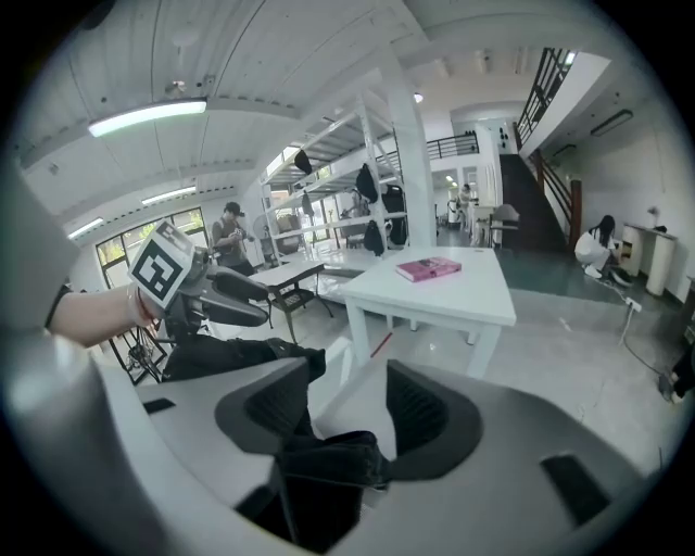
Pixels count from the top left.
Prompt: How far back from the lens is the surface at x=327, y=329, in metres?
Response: about 1.680 metres

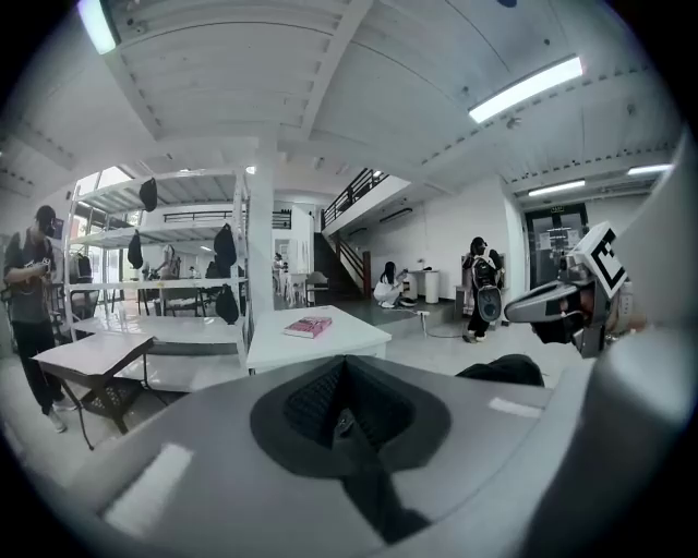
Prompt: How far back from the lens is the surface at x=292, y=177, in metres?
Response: about 6.329 metres

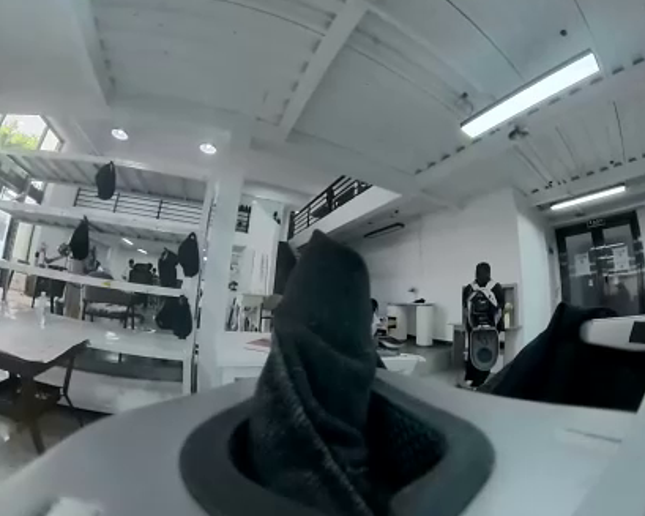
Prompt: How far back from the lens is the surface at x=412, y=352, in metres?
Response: about 3.245 metres

